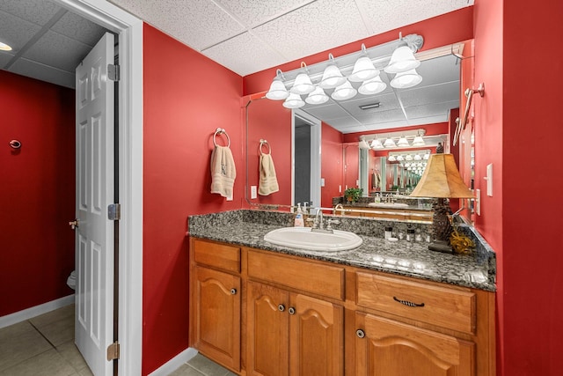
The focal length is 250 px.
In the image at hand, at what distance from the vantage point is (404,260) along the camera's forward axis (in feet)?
3.62

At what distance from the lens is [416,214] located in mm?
1530

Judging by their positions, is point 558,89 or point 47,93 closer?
point 558,89

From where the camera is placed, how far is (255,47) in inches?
68.0

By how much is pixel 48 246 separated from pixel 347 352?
2750mm

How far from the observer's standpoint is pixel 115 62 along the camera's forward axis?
1.51 meters

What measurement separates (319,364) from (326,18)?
72.0 inches

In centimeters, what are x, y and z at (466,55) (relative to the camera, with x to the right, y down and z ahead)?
(101, -72, 136)

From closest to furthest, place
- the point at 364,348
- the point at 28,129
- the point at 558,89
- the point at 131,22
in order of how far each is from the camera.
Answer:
1. the point at 558,89
2. the point at 364,348
3. the point at 131,22
4. the point at 28,129

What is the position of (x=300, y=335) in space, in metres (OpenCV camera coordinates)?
(0.09, 0.74, 1.25)

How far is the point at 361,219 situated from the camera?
1.65 meters

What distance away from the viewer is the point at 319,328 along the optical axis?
1187 millimetres

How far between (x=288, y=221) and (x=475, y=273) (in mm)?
1222

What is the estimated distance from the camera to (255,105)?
2143 mm

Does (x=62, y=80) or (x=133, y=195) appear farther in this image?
(x=62, y=80)

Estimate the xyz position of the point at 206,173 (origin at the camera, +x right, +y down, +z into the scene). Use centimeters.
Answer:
(-57, -11, 188)

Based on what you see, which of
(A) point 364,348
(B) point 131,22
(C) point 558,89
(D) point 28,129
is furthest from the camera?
(D) point 28,129

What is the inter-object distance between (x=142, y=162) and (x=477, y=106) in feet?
5.80

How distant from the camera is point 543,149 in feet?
2.35

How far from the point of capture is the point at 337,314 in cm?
113

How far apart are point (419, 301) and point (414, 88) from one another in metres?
1.22

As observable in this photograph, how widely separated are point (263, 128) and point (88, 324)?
6.10 ft

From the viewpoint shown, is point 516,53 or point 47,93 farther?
point 47,93
